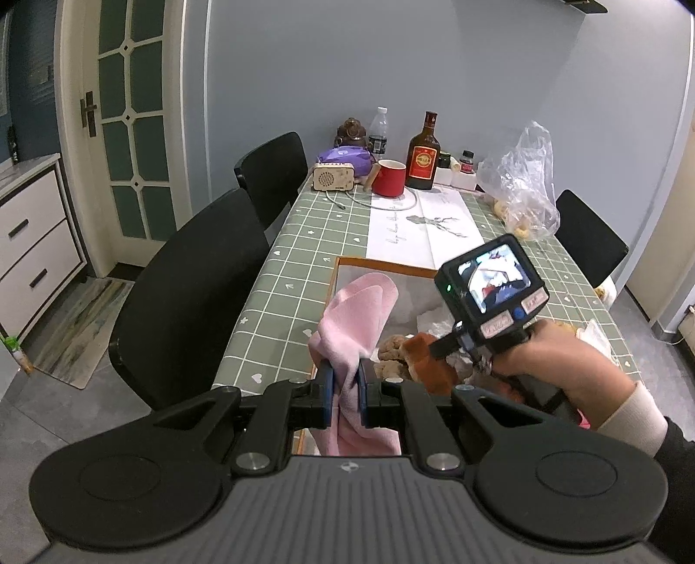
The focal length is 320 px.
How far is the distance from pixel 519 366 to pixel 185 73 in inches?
51.49

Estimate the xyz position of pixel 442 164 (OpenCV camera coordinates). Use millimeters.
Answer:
(318, -426, 1010)

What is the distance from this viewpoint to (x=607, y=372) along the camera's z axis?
19.4cm

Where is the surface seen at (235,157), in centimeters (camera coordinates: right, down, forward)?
(-43.0, -50.6, 110.8)

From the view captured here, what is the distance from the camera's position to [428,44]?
2.649 ft

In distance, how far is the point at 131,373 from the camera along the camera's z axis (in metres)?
0.26

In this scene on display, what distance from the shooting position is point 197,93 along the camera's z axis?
93.9cm

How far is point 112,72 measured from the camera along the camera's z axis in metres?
0.94

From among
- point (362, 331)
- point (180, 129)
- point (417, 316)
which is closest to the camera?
point (362, 331)

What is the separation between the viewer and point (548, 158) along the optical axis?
0.89m

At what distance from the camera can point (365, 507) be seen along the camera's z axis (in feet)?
0.16

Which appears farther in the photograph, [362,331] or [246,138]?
[246,138]

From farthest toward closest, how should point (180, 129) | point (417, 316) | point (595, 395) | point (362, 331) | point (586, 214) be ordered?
point (180, 129)
point (586, 214)
point (417, 316)
point (595, 395)
point (362, 331)

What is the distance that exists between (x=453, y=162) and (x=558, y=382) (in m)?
0.96

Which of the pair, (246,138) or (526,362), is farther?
(246,138)

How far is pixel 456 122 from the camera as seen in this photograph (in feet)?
3.20

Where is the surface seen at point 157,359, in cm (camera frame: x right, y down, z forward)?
(-21.6, 7.8, 31.6)

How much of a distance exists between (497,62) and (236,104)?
0.93 metres

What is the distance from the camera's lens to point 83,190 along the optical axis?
123.1 centimetres

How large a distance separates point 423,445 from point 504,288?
219 millimetres

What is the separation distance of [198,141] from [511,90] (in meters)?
1.17

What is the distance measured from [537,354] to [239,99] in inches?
46.06

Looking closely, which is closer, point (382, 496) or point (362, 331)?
point (382, 496)
